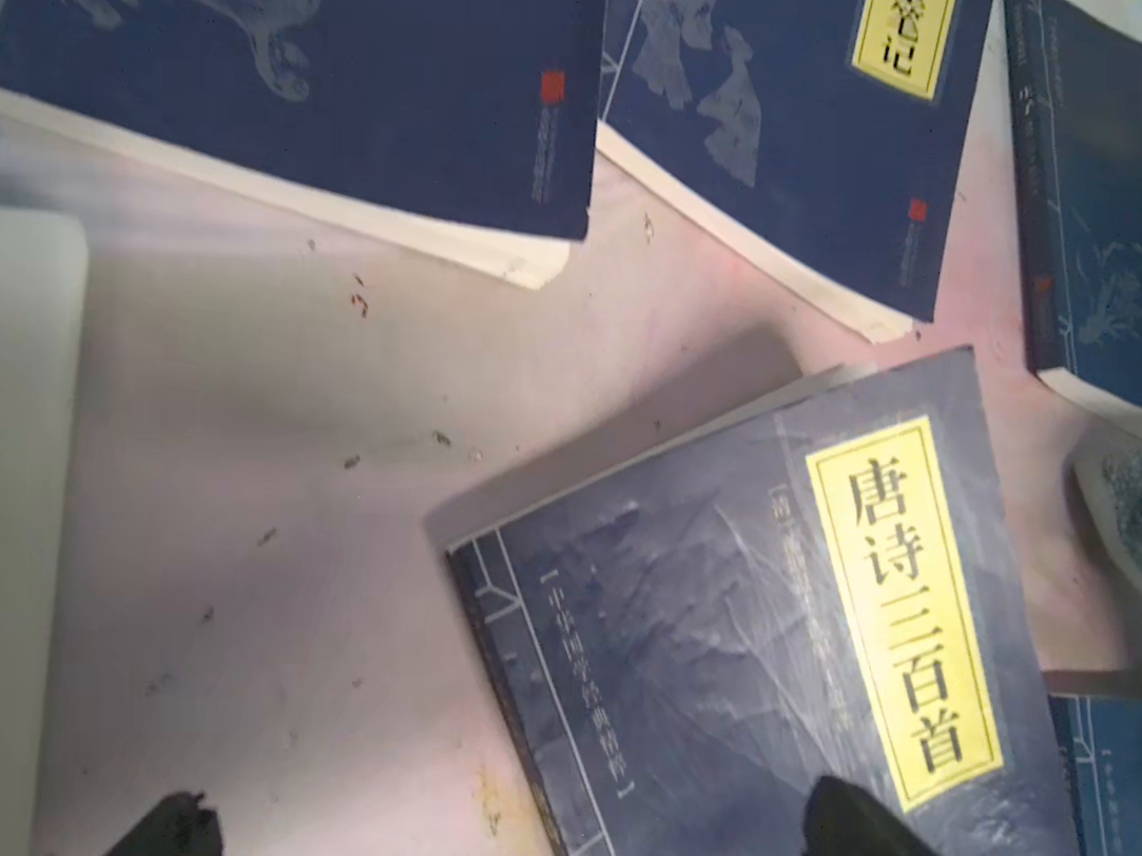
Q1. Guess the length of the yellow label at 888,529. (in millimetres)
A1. 91 millimetres end to end.

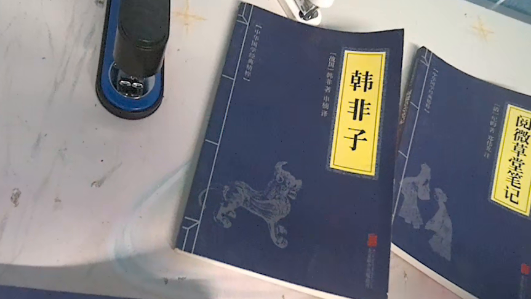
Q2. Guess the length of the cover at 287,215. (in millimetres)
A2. 177 millimetres end to end.

